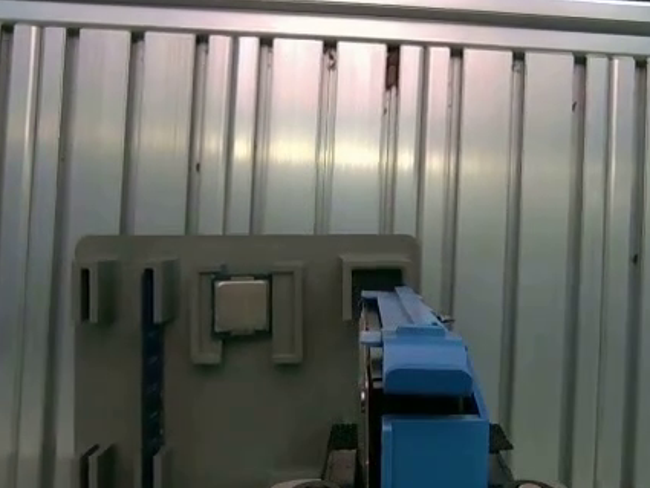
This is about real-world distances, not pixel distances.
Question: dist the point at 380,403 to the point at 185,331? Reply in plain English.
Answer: Straight-line distance, the point at 380,403 to the point at 185,331: 0.265 m.

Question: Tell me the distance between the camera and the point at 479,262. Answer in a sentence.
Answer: The camera is separated from the point at 479,262 by 0.376 m.

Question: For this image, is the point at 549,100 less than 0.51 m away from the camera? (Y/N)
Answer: Y

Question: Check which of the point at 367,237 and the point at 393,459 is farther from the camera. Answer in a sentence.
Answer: Of the pair the point at 367,237 and the point at 393,459, the one farther out is the point at 367,237.

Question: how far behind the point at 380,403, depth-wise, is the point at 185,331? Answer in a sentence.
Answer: The extra depth of the point at 185,331 over the point at 380,403 is 0.247 m.

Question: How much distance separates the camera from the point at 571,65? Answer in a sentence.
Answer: The point at 571,65 has a depth from the camera of 0.372 m.

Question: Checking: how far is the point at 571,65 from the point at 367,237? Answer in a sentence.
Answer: Measured in 3D, the distance from the point at 571,65 to the point at 367,237 is 0.172 m.

